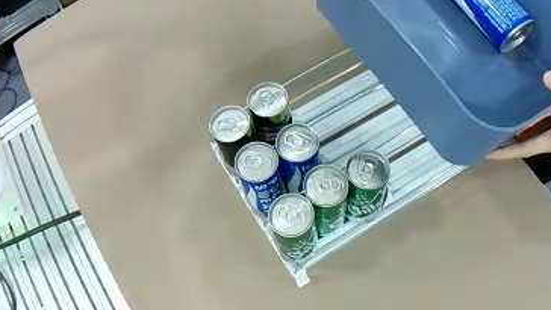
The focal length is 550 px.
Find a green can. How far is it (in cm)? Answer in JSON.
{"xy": [291, 212], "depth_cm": 60.8}
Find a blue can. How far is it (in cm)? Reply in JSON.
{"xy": [258, 162], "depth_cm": 62.8}
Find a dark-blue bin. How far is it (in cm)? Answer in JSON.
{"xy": [453, 56], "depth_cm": 58.5}
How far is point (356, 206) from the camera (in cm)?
68.1
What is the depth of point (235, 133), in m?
0.660
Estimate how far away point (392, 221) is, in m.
0.752
